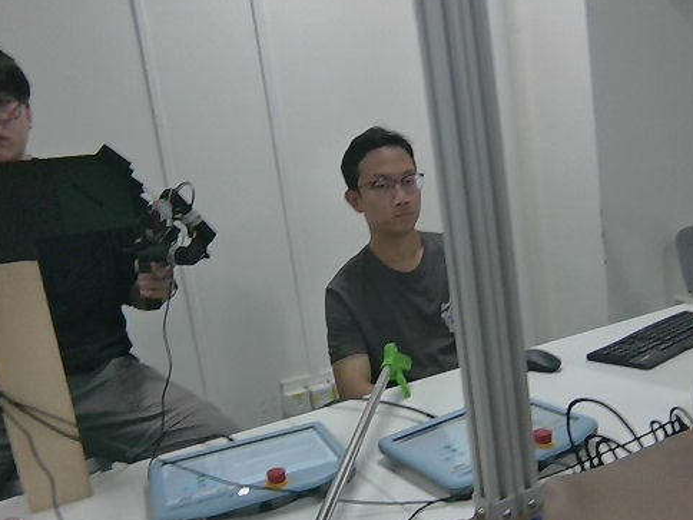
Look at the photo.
| depth order the spot at pixel column 425, row 504 vs the spot at pixel column 557, row 391 - farther | the spot at pixel column 557, row 391 |
| sensor-to-spot at pixel column 374, row 143 distance | 129 cm |
| the spot at pixel column 425, row 504 → the spot at pixel column 470, row 378 length | 29 cm |
| closer to viewer the spot at pixel column 476, row 394 vs the spot at pixel column 325, row 514 | the spot at pixel column 476, row 394 |
| distance the spot at pixel column 308, row 484 to the spot at pixel column 374, row 143 | 68 cm |
| the spot at pixel column 308, row 484 z distance from camera | 84 cm |
